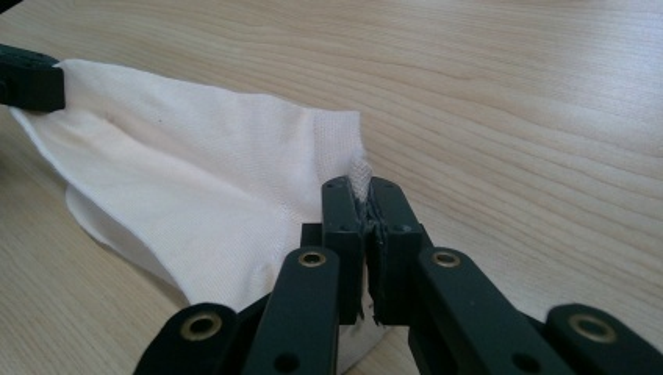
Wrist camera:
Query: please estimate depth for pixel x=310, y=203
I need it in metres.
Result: 0.138
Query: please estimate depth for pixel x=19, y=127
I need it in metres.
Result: 0.236
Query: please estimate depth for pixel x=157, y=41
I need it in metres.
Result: 0.268
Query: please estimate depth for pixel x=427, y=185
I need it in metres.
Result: 0.155
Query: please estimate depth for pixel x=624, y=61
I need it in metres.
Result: 0.173
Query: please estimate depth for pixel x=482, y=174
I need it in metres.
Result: 0.152
